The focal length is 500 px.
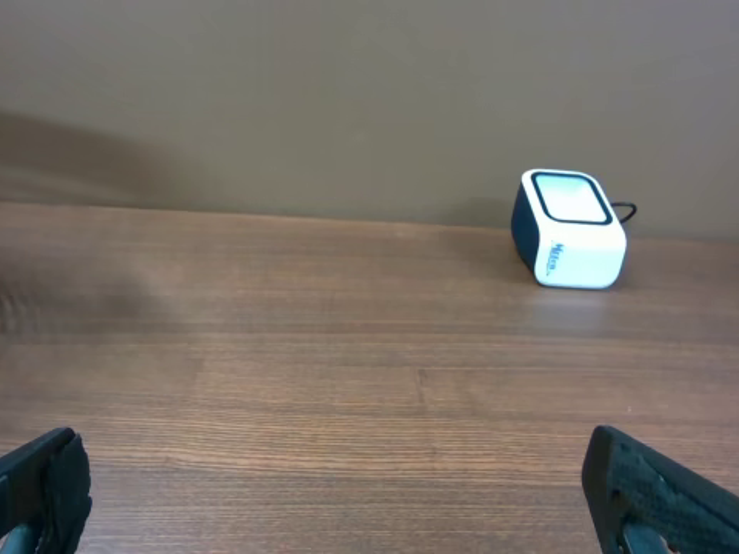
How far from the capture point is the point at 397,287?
493 mm

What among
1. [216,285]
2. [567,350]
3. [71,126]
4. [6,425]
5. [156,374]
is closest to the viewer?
[6,425]

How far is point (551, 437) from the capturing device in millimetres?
341

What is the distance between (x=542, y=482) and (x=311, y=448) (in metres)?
0.142

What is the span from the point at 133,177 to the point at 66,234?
108 mm

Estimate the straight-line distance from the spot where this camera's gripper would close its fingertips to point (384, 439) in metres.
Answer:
0.240

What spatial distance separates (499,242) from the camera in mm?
606

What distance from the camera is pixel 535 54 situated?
55.8 cm

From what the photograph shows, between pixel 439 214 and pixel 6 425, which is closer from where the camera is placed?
pixel 6 425

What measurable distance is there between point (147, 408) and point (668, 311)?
0.477 metres

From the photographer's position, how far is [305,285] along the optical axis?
48.0 cm

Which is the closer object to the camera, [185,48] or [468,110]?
[185,48]

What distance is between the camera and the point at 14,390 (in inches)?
12.71

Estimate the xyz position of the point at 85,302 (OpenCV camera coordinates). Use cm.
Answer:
(-24.8, 2.2, 41.9)

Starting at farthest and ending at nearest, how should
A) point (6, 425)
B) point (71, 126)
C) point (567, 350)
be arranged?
point (71, 126), point (567, 350), point (6, 425)

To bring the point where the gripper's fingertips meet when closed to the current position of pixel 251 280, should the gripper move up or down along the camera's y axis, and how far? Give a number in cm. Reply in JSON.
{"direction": "up", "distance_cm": 3.0}

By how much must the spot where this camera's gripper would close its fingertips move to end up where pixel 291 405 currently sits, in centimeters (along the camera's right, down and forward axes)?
(-4.7, 5.4, 24.5)

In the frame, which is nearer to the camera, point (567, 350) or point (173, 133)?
point (567, 350)

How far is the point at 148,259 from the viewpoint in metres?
0.492

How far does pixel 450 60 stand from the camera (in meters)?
0.553

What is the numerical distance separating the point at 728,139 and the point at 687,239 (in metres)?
0.134

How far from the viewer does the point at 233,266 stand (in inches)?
19.53

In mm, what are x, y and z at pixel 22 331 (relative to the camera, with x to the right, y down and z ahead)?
(-275, 43, 376)

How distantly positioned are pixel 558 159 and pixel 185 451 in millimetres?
533

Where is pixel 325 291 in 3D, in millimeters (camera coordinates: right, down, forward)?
(-42, 14, 472)

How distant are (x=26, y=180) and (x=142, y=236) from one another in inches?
7.24

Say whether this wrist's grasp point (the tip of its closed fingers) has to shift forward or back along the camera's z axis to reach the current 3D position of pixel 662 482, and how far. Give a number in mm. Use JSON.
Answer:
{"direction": "back", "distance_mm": 19}
